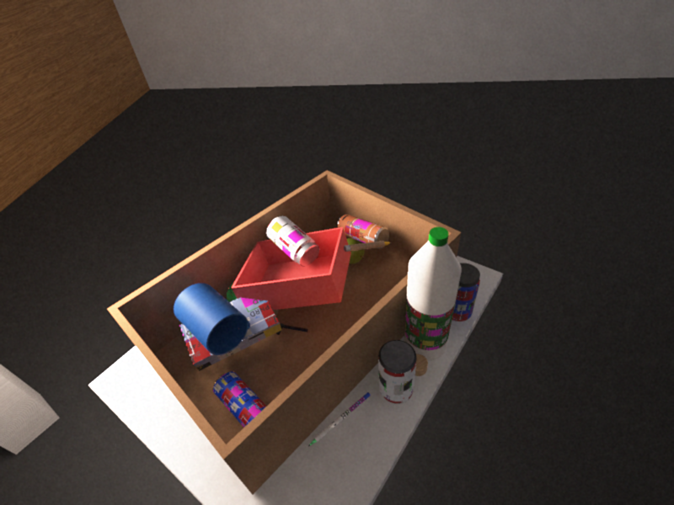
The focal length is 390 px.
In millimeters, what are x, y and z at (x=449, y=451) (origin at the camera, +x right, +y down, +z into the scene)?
(399, 707, 1393)

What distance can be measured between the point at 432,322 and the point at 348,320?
23.3 centimetres

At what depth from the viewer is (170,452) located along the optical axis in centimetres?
71.8

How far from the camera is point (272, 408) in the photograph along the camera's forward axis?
22.98 inches

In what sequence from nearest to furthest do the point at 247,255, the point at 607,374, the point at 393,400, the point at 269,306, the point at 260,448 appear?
the point at 260,448 < the point at 393,400 < the point at 269,306 < the point at 247,255 < the point at 607,374

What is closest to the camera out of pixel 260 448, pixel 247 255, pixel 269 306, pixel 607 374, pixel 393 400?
pixel 260 448

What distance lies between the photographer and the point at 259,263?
3.018ft

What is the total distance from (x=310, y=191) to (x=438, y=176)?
1.800 meters

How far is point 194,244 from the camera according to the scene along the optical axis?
2327 millimetres

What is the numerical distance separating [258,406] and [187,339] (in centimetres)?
19.2

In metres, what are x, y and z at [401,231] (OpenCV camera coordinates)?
(0.154, -0.051, 0.937)

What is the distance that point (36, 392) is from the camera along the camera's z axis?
5.446ft

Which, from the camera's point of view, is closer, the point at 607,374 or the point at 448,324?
the point at 448,324

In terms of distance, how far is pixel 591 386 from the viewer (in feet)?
4.968

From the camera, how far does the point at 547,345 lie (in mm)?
1656

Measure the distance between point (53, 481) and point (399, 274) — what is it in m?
1.502

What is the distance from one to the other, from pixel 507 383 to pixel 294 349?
3.566 ft

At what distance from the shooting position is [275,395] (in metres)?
0.776

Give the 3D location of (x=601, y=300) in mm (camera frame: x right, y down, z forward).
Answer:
(1212, 218, 1795)

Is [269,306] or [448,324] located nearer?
[448,324]

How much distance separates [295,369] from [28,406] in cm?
131.7

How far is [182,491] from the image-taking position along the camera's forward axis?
1.377 meters
